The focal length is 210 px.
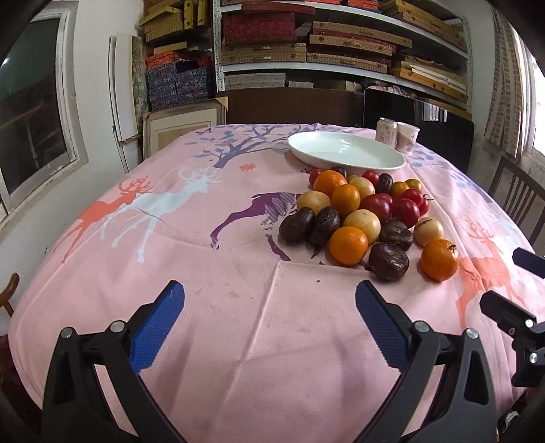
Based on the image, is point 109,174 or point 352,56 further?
point 109,174

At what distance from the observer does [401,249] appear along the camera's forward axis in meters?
0.18

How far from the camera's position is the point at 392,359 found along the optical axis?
0.06 metres

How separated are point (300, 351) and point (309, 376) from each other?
21 mm

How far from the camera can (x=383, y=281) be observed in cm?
17.2

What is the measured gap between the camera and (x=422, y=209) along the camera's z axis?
0.24 m

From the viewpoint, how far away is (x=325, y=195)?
0.25m

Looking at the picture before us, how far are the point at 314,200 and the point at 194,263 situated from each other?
0.493 ft

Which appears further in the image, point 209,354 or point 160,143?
point 160,143

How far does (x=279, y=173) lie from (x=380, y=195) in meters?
0.17

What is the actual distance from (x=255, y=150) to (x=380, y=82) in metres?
1.25

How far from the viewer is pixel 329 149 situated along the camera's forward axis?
463mm

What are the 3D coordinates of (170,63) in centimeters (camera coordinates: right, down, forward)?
(-72.3, -118.0, 107.5)

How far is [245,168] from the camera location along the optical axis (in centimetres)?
37.7

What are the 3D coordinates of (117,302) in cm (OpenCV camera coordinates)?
(-14.2, 7.3, 14.9)

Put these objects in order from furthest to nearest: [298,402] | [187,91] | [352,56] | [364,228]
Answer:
[187,91], [352,56], [364,228], [298,402]

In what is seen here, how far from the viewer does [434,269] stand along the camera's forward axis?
0.16 m
